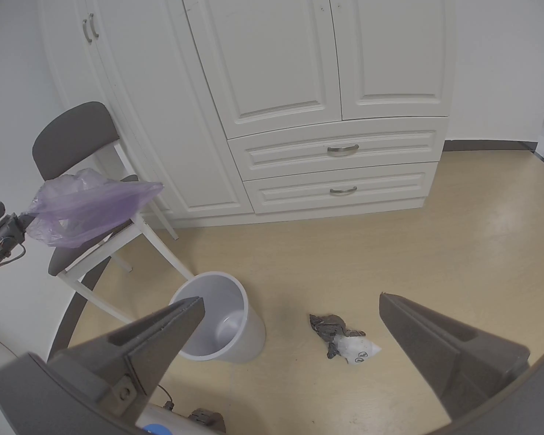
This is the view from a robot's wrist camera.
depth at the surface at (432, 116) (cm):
45.8
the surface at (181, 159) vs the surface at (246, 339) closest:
surface at (246, 339)
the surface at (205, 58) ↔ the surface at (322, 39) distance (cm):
34.5
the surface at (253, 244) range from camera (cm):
86.7
